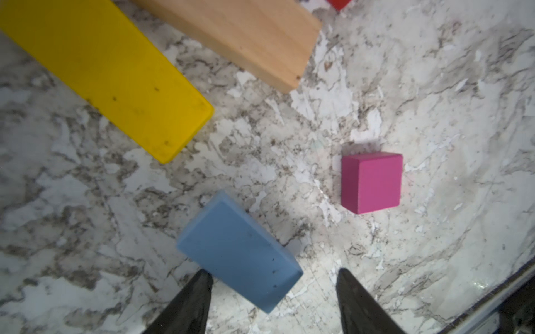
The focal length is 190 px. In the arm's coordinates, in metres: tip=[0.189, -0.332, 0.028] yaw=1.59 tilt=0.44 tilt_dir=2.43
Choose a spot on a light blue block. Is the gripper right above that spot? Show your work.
Light blue block: at (237, 248)
Going straight down, the gripper lands at: (270, 276)
Error right in the picture ≈ -0.016 m
Error up in the picture ≈ 0.018 m
Picture right, in the arm's axes = (cos(yaw), sin(yaw)) = (cos(1.59), sin(1.59)) = (-0.019, 1.000)
Picture up, in the arm's axes = (-sin(yaw), cos(yaw)) = (-1.000, -0.019)
Move = error right * picture right + error up * picture up = -0.016 * (-0.019, 1.000) + 0.018 * (-1.000, -0.019) = (-0.018, -0.016) m
Target = tip + move = (0.189, -0.332) + (-0.018, -0.016) = (0.171, -0.348) m
Distance to move = sqrt((-0.018)^2 + (-0.016)^2) = 0.024 m
Lined up (within 0.02 m)? 0.024 >= 0.02, so no
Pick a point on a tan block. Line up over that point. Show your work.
Tan block: at (240, 37)
Going straight down, the gripper lands at: (270, 276)
Error right in the picture ≈ -0.012 m
Error up in the picture ≈ 0.102 m
Picture right, in the arm's axes = (cos(yaw), sin(yaw)) = (cos(1.59), sin(1.59)) = (-0.019, 1.000)
Picture up, in the arm's axes = (-sin(yaw), cos(yaw)) = (-1.000, -0.019)
Move = error right * picture right + error up * picture up = -0.012 * (-0.019, 1.000) + 0.102 * (-1.000, -0.019) = (-0.102, -0.014) m
Target = tip + move = (0.189, -0.332) + (-0.102, -0.014) = (0.087, -0.346) m
Distance to move = sqrt((-0.102)^2 + (-0.014)^2) = 0.103 m
Lined up already (within 0.02 m)? 0.103 >= 0.02, so no
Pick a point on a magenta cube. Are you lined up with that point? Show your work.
Magenta cube: at (372, 182)
Going straight down, the gripper lands at: (270, 276)
Error right in the picture ≈ 0.058 m
Error up in the picture ≈ 0.042 m
Picture right, in the arm's axes = (cos(yaw), sin(yaw)) = (cos(1.59), sin(1.59)) = (-0.019, 1.000)
Picture up, in the arm's axes = (-sin(yaw), cos(yaw)) = (-1.000, -0.019)
Move = error right * picture right + error up * picture up = 0.058 * (-0.019, 1.000) + 0.042 * (-1.000, -0.019) = (-0.043, 0.057) m
Target = tip + move = (0.189, -0.332) + (-0.043, 0.057) = (0.146, -0.275) m
Distance to move = sqrt((-0.043)^2 + 0.057^2) = 0.071 m
Lined up (within 0.02 m)? 0.071 >= 0.02, so no
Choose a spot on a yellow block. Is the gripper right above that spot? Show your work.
Yellow block: at (110, 72)
Going straight down, the gripper lands at: (270, 276)
Error right in the picture ≈ -0.058 m
Error up in the picture ≈ 0.086 m
Picture right, in the arm's axes = (cos(yaw), sin(yaw)) = (cos(1.59), sin(1.59)) = (-0.019, 1.000)
Picture up, in the arm's axes = (-sin(yaw), cos(yaw)) = (-1.000, -0.019)
Move = error right * picture right + error up * picture up = -0.058 * (-0.019, 1.000) + 0.086 * (-1.000, -0.019) = (-0.085, -0.060) m
Target = tip + move = (0.189, -0.332) + (-0.085, -0.060) = (0.104, -0.392) m
Distance to move = sqrt((-0.085)^2 + (-0.060)^2) = 0.104 m
Lined up (within 0.02 m)? 0.104 >= 0.02, so no
